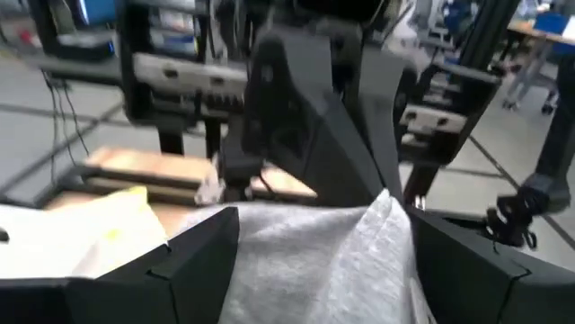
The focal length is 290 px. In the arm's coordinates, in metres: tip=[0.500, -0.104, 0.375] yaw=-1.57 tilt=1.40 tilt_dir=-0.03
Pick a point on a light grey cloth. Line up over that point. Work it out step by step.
Light grey cloth: at (305, 261)
Where the gripper would land: (316, 216)
Error right in the picture ~ -0.005 m
Error up in the picture ~ -0.022 m
Picture right, in the arm's axes = (cos(yaw), sin(yaw)) = (cos(-1.57), sin(-1.57)) = (0.001, -1.000)
Picture up, in the arm's axes = (-sin(yaw), cos(yaw)) = (1.000, 0.001)
Move = error right * picture right + error up * picture up = -0.005 * (0.001, -1.000) + (-0.022) * (1.000, 0.001) = (-0.022, 0.005) m
New position = tip + move = (0.500, -0.104) + (-0.022, 0.005) = (0.478, -0.099) m
Distance to move = sqrt((-0.022)**2 + 0.005**2) = 0.023 m
Lined up before moving (within 0.02 m)? 0.023 >= 0.02, so no
